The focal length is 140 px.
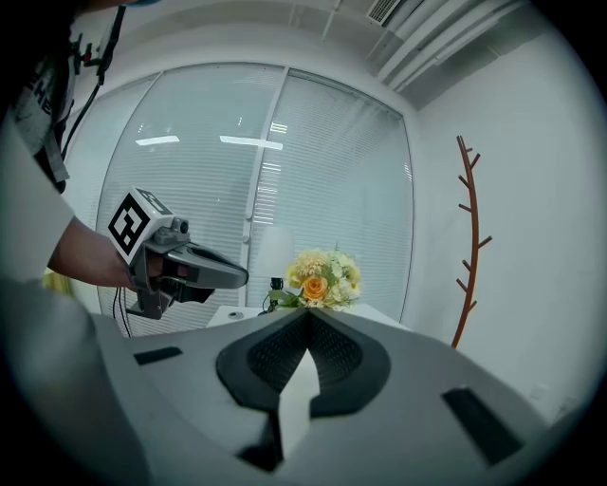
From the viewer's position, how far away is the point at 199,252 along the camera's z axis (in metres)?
0.185

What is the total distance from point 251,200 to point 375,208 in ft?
2.392

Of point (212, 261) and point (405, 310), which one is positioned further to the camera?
point (405, 310)

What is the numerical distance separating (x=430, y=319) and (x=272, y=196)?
1461mm

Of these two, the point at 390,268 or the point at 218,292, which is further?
the point at 390,268

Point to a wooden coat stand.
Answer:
[472, 255]

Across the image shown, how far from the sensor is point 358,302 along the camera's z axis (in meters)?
0.813

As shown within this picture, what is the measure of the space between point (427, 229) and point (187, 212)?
1.621m

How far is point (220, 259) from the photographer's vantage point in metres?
0.198

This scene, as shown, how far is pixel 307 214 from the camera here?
0.739 metres

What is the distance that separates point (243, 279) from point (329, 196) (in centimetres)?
69.7

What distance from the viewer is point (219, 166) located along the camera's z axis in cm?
61.7

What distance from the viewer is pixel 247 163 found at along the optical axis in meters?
0.651

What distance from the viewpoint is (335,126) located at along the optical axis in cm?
79.3

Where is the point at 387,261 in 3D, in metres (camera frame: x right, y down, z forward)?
(0.545, 0.144, 0.872)

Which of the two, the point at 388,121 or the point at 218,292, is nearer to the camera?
the point at 218,292

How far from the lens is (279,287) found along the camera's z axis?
1.727 ft

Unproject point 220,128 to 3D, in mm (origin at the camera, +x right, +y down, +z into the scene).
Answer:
(-474, -622, 611)
